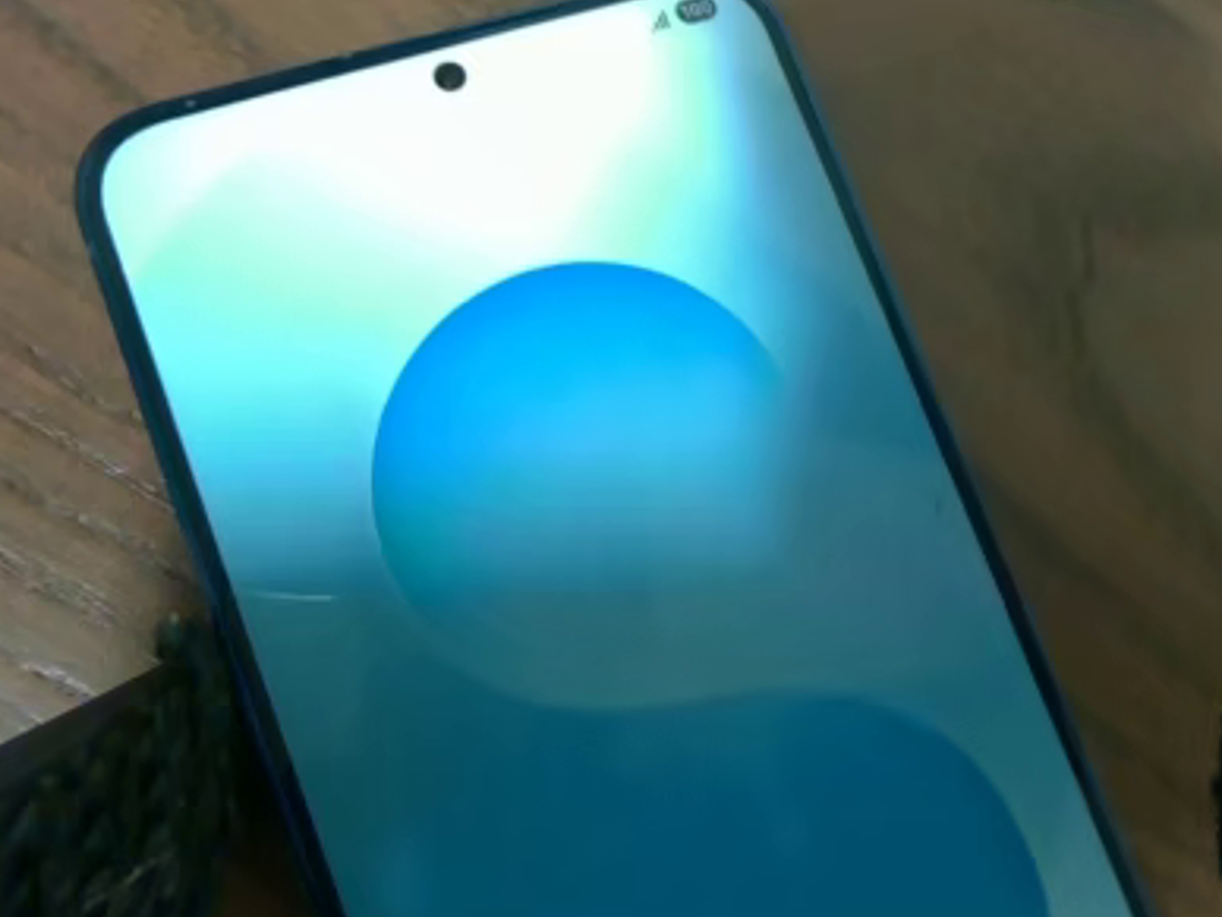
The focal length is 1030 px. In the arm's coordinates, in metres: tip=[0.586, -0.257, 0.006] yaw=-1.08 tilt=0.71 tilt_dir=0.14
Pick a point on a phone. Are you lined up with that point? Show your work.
Phone: pixel (644, 493)
Spot straight below the gripper: (702, 713)
Offset right in the image ≈ -0.007 m
Offset up in the image ≈ 0.022 m
Image right, in the arm's axes = (cos(yaw), sin(yaw)) = (cos(-1.08), sin(-1.08)) = (0.471, -0.882)
Image up, in the arm's axes = (-sin(yaw), cos(yaw)) = (0.882, 0.471)
Move = offset right × image right + offset up × image up = -0.007 × (0.471, -0.882) + 0.022 × (0.882, 0.471) = (0.016, 0.017) m
Goal = tip + move = (0.586, -0.257) + (0.016, 0.017) = (0.602, -0.240) m
Distance to move = √(0.016² + 0.017²) = 0.023 m
Lined up (within 0.02 m)? 0.023 ≥ 0.02, so no
